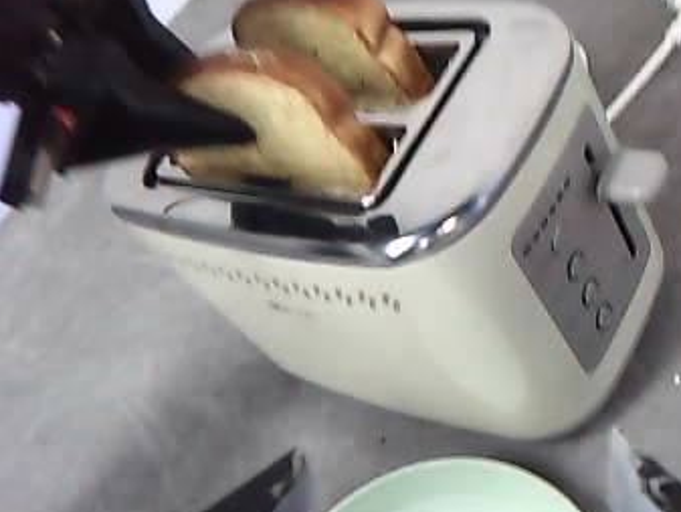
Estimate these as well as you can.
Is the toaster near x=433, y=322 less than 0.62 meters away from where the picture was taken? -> yes
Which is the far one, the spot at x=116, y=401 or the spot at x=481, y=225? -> The spot at x=116, y=401 is the more distant one.
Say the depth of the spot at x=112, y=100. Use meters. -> The camera is 0.391 meters from the spot at x=112, y=100.
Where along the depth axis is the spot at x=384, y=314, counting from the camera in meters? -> Around 0.400 meters.
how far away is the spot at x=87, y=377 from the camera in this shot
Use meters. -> I'd estimate 0.720 meters.
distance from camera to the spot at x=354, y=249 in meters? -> The spot at x=354, y=249 sits about 0.373 meters away.
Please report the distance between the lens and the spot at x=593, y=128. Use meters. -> Its depth is about 0.400 meters.
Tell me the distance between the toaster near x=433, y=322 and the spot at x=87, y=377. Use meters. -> Best guess: 0.406 meters.
